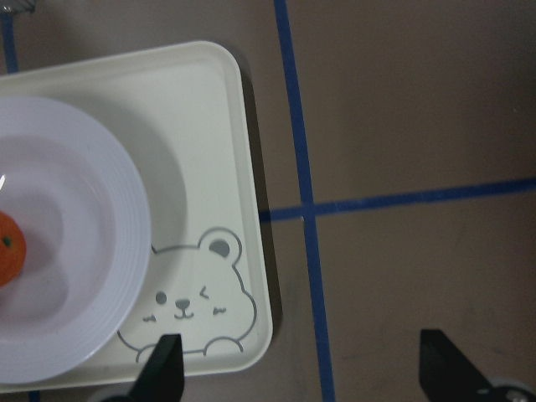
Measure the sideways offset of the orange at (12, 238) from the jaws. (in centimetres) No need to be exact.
22 to the left
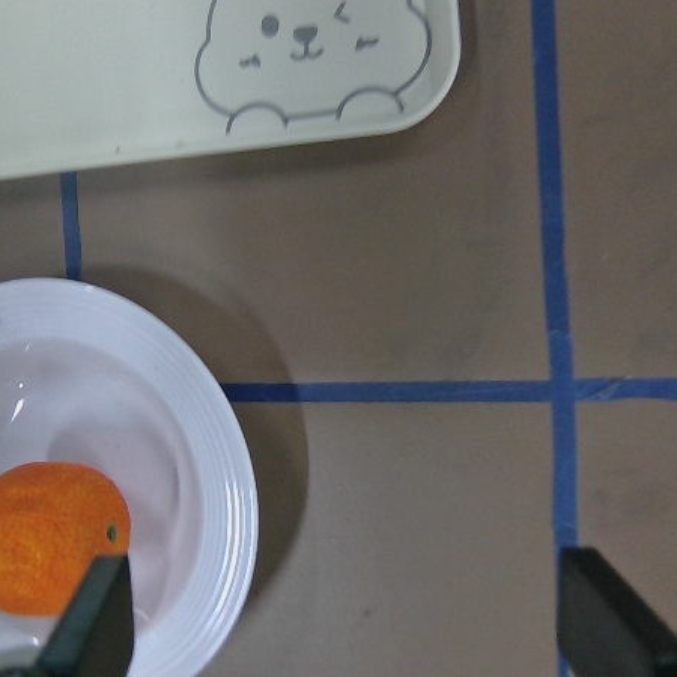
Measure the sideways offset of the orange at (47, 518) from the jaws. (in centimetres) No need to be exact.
12 to the left
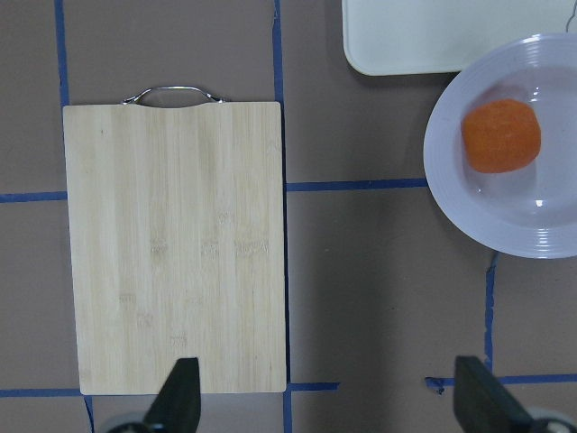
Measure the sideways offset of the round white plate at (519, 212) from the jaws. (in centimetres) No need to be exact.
24 to the right
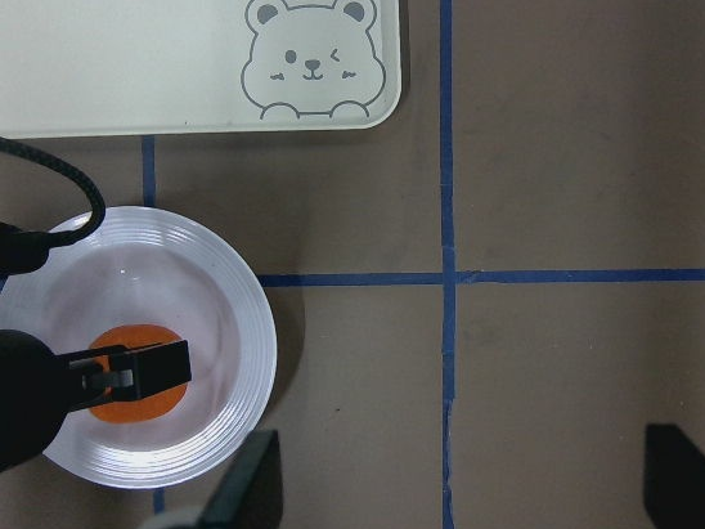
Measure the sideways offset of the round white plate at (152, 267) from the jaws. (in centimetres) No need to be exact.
22 to the left
